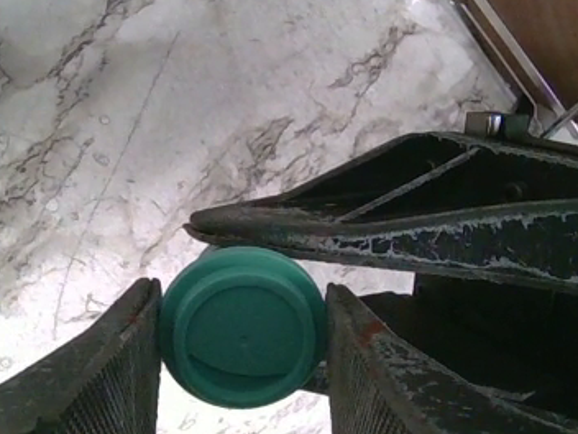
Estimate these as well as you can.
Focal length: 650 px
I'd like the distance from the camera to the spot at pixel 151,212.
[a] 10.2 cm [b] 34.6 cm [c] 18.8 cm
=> [b]
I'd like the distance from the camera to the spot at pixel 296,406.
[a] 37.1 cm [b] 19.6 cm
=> [a]
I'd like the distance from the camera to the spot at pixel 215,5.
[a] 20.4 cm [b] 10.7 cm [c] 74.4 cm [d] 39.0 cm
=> [d]
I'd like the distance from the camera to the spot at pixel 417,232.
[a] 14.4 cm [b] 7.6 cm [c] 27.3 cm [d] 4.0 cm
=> [a]
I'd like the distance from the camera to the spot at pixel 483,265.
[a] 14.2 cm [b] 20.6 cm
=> [a]
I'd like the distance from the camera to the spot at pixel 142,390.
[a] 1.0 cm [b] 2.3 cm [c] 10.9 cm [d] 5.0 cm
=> [c]
